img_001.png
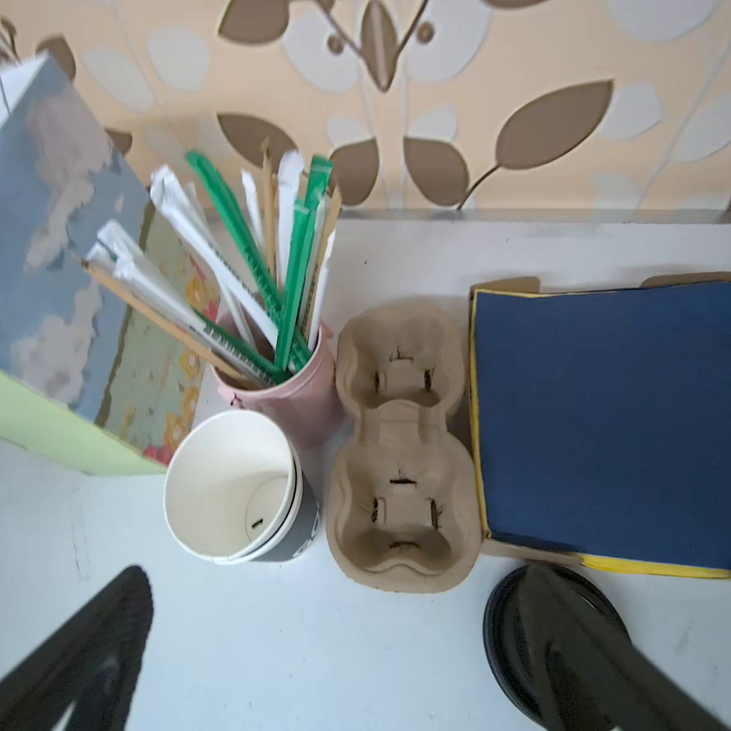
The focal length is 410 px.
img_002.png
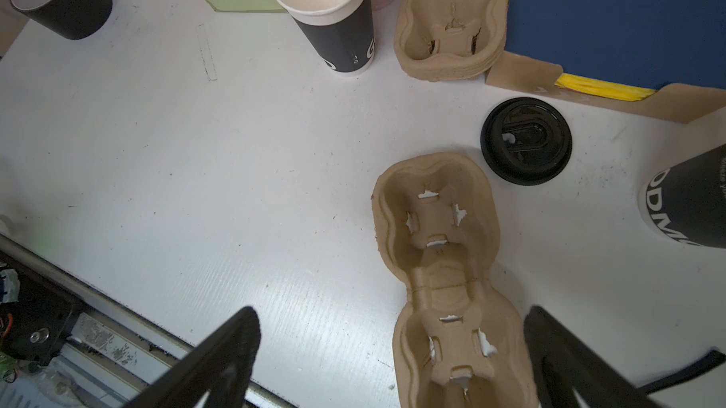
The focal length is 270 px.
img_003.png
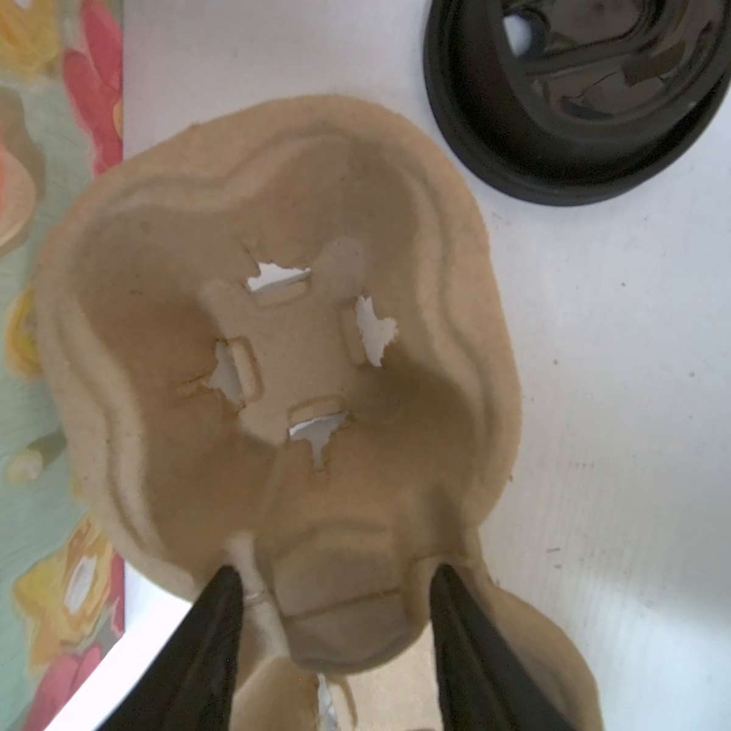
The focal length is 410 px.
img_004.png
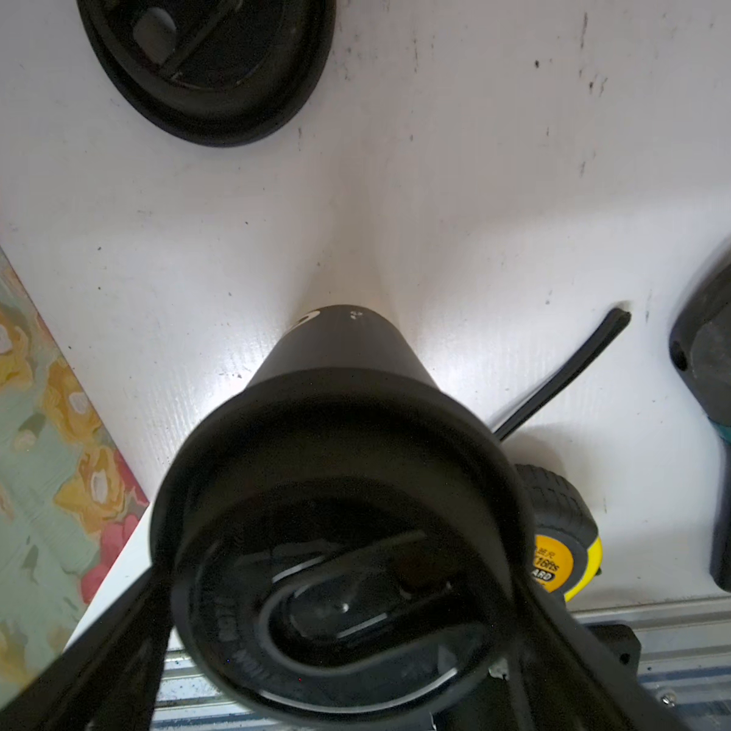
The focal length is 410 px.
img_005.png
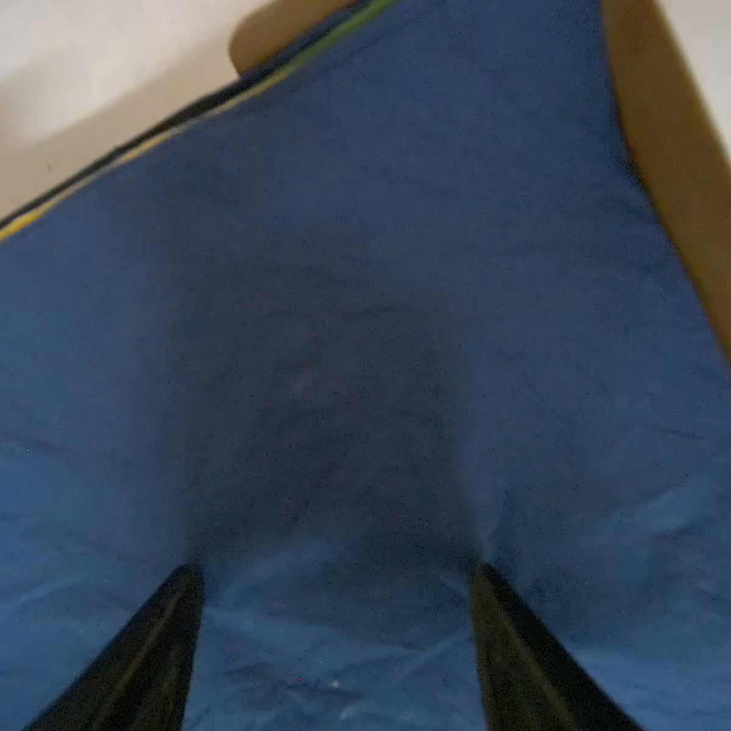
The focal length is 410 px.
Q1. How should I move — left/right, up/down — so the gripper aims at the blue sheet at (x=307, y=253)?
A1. 0.5 cm left and 6.7 cm up in the gripper's own frame.

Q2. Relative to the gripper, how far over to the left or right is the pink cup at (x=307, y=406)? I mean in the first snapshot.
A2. 2.0 cm left or so.

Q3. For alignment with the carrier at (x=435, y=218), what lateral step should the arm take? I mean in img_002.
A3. 4.7 cm right.

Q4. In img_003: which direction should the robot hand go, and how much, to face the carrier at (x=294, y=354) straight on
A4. About 1.2 cm left and 2.6 cm up.

